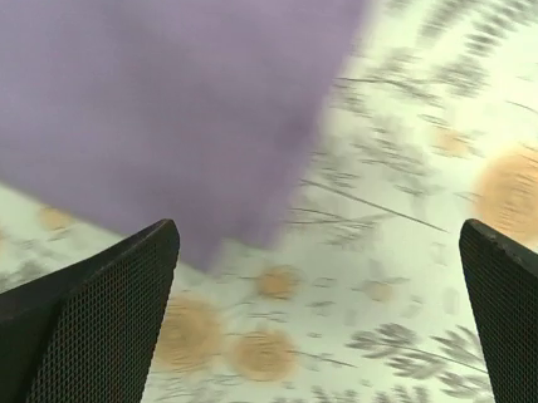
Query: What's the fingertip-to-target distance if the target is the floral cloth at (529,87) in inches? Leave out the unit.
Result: 5.0
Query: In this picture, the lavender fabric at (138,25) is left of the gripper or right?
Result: left
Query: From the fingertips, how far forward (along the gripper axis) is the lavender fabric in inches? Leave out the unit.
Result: 3.8
